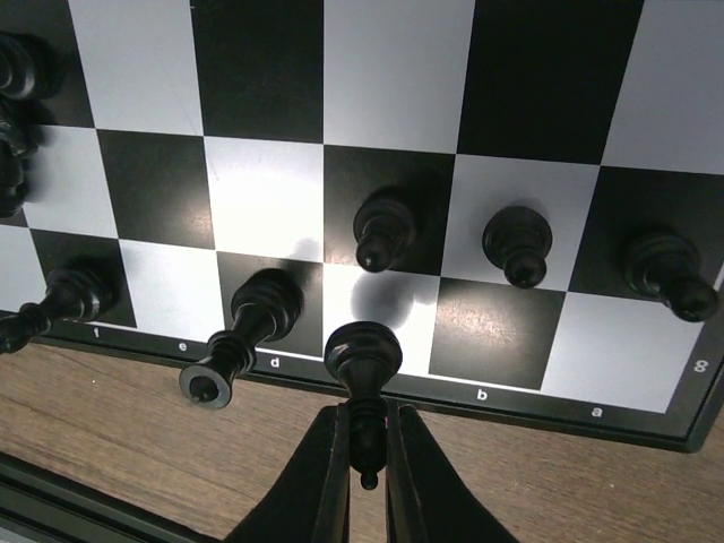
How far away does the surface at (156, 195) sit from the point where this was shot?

12.1 cm

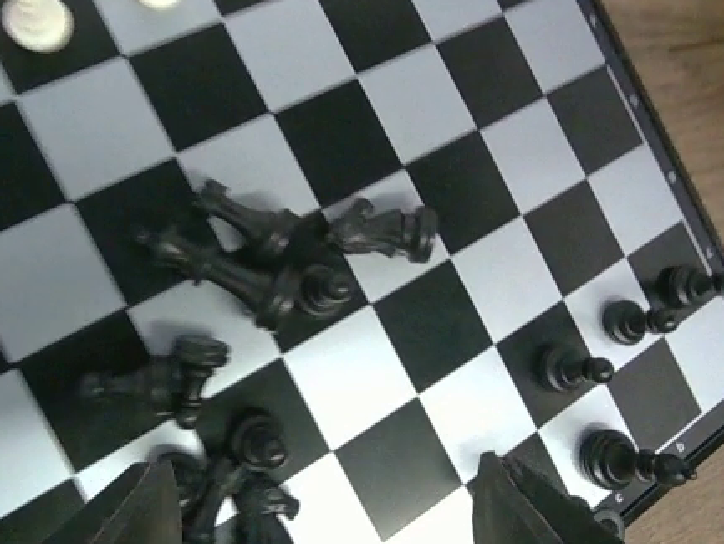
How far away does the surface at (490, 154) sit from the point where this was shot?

22.1 cm

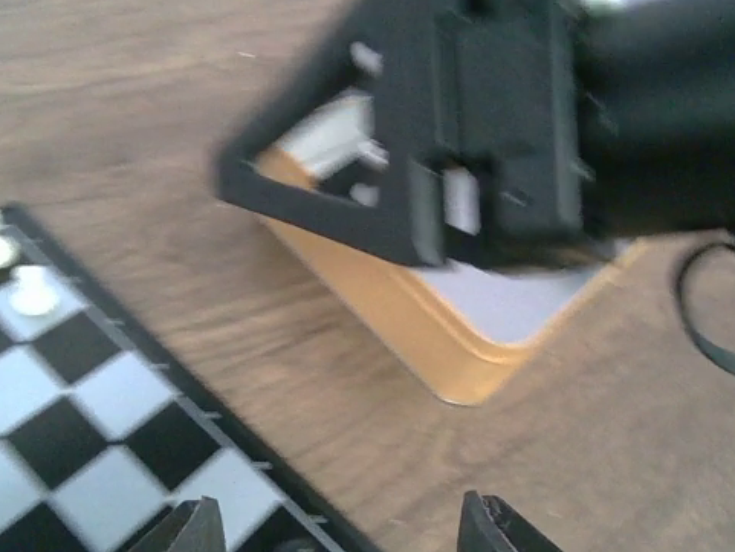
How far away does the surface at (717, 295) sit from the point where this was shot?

42.1 cm

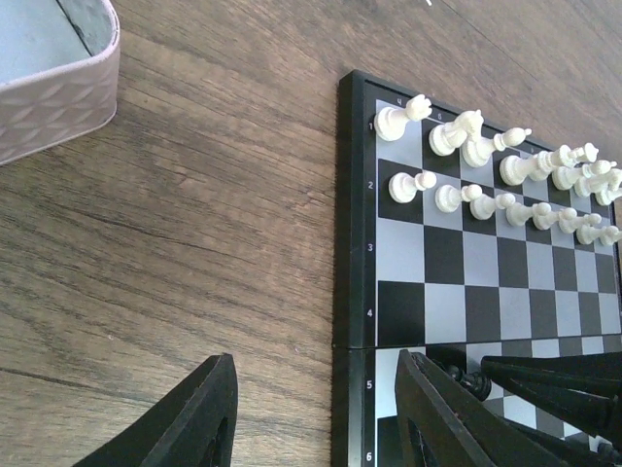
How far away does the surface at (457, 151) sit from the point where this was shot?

23.0 cm

